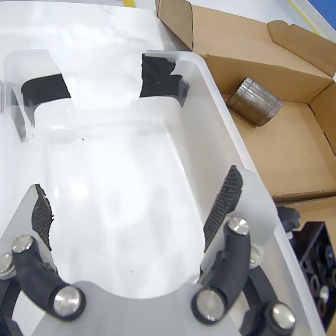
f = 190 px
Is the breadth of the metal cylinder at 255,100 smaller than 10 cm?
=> Yep.
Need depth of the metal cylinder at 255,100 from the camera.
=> 28.1 cm.
